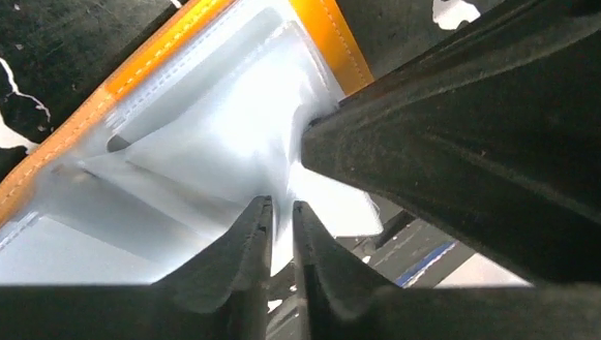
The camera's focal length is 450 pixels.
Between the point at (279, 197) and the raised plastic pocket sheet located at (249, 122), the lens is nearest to the raised plastic pocket sheet located at (249, 122).
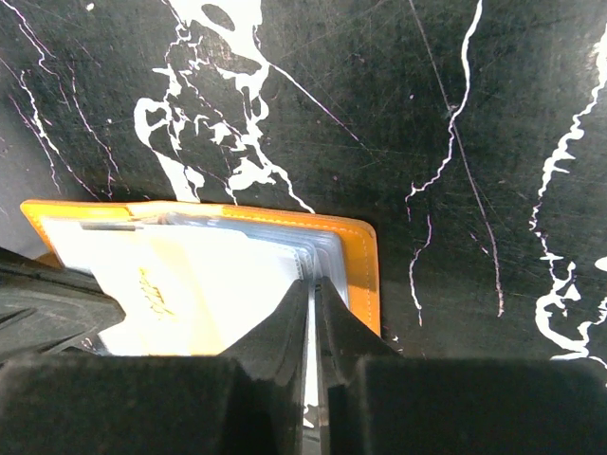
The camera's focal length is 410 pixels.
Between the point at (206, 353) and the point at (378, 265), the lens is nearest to the point at (378, 265).
